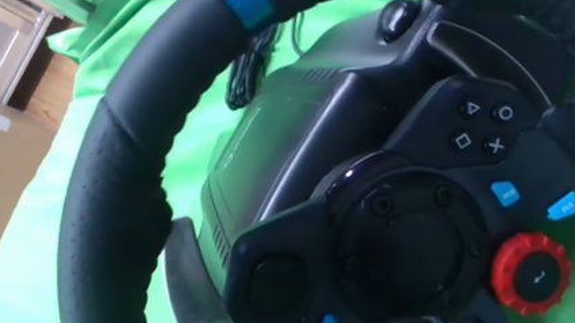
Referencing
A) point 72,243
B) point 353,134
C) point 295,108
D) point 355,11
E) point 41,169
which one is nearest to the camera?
point 72,243

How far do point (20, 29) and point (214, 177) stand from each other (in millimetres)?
1781

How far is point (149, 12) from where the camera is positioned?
561mm

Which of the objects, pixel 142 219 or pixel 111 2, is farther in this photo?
pixel 111 2

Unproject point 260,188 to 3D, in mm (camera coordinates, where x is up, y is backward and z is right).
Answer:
(-14, -327, -14)

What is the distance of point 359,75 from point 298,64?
10.7 cm

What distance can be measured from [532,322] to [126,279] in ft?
0.860

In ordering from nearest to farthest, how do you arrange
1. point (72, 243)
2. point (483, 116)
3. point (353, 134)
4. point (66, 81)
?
1. point (72, 243)
2. point (483, 116)
3. point (353, 134)
4. point (66, 81)

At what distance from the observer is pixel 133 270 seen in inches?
8.53

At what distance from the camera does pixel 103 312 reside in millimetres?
213

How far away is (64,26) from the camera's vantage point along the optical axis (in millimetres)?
2060

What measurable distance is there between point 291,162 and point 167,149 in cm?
10.4

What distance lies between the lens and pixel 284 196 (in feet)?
1.007

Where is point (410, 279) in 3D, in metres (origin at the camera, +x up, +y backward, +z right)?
(-0.050, -0.256, 0.052)

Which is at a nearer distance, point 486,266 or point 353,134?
point 486,266

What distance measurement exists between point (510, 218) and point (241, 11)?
0.468 ft

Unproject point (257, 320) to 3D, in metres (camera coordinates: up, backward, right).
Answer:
(-0.064, -0.247, -0.012)

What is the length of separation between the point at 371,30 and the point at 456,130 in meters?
0.136

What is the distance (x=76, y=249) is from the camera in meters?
0.211

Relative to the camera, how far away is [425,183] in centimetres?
24.7

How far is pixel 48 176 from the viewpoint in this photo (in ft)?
2.042

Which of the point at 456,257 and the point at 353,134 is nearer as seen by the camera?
the point at 456,257

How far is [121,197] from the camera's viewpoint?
210mm
